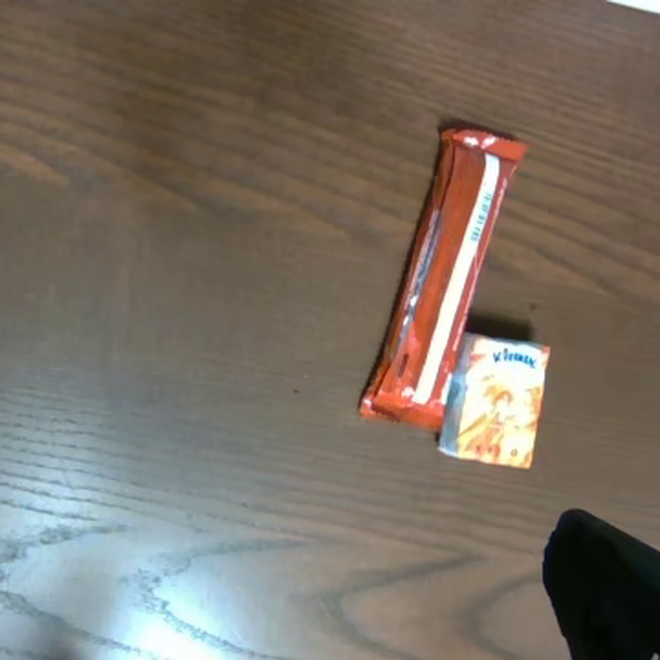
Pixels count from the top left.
finger-to-orange-and-white packet near (x=481, y=156) gap:
31.3 centimetres
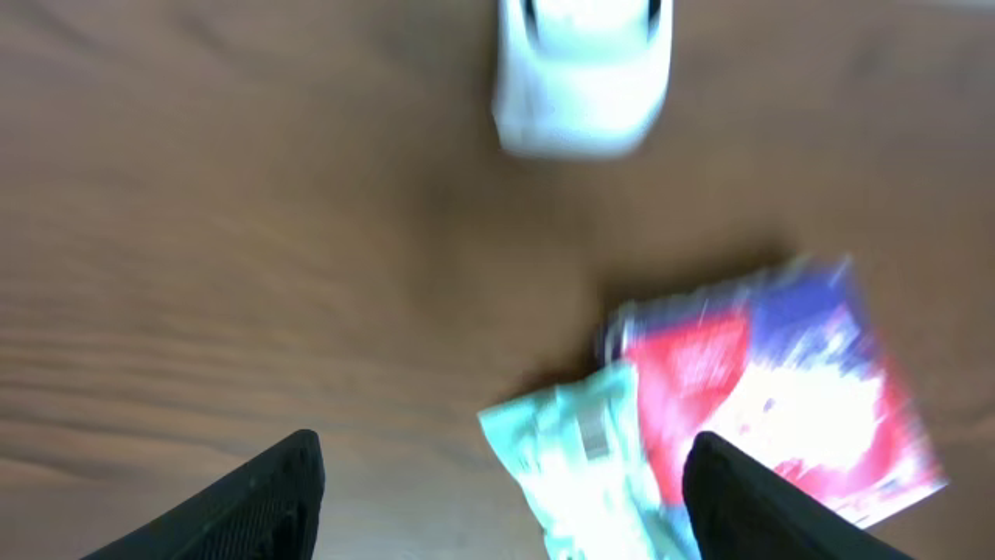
finger-to-barcode gap:
14.6 centimetres
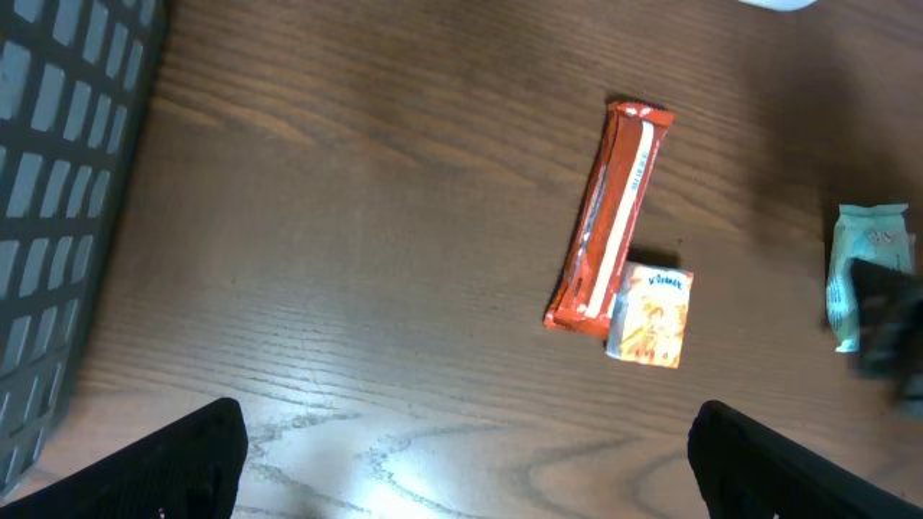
finger-to-orange-and-white packet near (x=579, y=312) gap:
26.9 centimetres
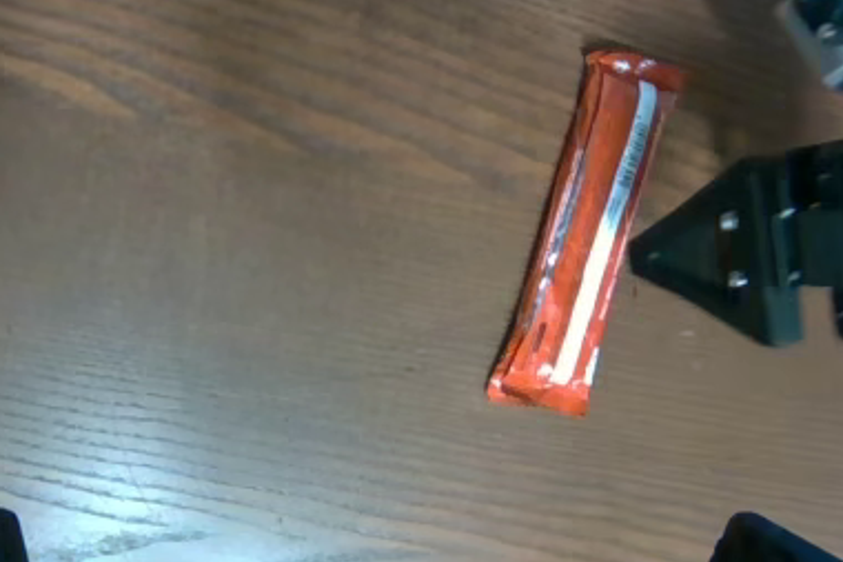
finger-to-orange-and-white packet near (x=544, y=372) gap:
26.9 centimetres
